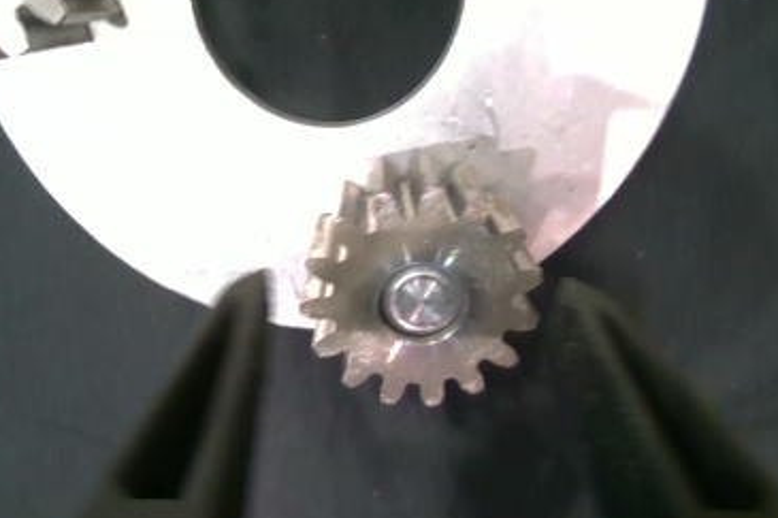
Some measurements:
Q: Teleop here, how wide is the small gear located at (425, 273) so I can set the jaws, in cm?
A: 4.0 cm, roughly.
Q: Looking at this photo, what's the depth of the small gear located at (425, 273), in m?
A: Approximately 0.118 m.
